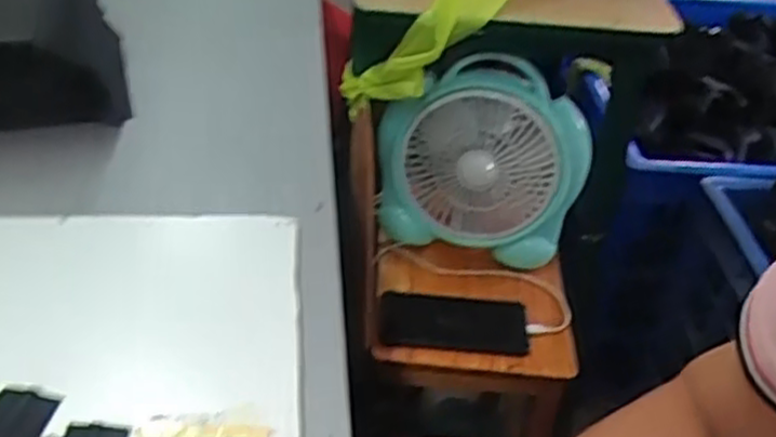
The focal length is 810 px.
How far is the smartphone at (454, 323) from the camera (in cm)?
92.7
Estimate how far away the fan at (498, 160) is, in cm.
97.3
